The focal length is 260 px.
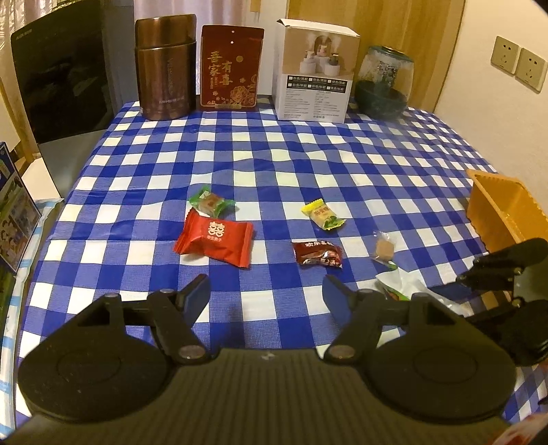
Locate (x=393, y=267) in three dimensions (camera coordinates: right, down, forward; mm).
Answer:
(134, 54, 242)

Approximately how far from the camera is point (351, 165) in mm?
368

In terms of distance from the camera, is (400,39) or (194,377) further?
(400,39)

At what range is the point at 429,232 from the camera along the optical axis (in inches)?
11.04

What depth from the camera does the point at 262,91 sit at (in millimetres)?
550

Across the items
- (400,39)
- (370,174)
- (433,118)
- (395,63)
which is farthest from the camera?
(433,118)

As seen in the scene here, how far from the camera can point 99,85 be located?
48.7 centimetres

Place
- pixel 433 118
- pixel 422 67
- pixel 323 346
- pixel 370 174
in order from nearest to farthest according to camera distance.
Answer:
1. pixel 323 346
2. pixel 370 174
3. pixel 422 67
4. pixel 433 118

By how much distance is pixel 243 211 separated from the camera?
11.04 inches

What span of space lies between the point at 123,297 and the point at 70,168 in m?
0.70

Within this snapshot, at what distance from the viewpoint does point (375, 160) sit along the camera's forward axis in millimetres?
386

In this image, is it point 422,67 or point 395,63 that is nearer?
point 395,63

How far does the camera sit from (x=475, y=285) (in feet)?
0.57

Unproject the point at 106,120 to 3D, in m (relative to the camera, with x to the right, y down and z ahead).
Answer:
(-0.438, -0.262, 0.563)

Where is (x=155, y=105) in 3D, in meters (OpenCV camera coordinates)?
(-0.198, -0.198, 0.396)

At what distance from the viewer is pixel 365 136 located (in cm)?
43.8

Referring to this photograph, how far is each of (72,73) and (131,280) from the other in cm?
61.1

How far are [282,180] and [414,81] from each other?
564mm

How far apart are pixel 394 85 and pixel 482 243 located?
35.8 centimetres

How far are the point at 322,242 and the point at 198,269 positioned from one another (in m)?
0.12

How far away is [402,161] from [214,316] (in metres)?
0.39

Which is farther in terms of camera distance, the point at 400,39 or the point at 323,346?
the point at 400,39

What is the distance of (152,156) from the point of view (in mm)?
336
